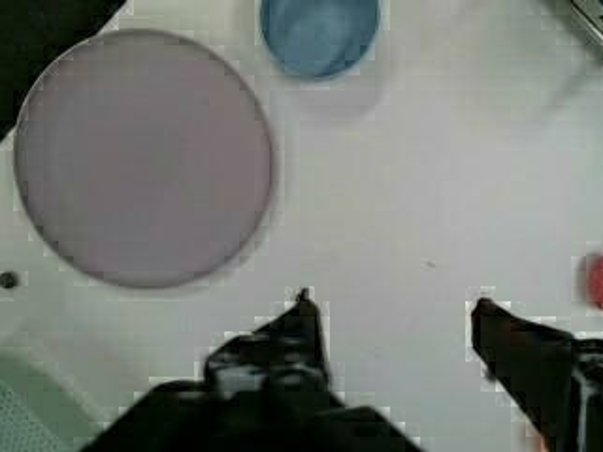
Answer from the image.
> What depth would a depth sensor at the camera report for the lilac plate at pixel (140, 157)?
51.2 cm.
> What depth would a depth sensor at the camera report for the spot at pixel (29, 187)?
49.7 cm.
> What depth would a depth sensor at the camera report for the spot at pixel (91, 57)?
49.0 cm.
> What depth would a depth sensor at the camera report for the spot at pixel (438, 83)?
55.6 cm.
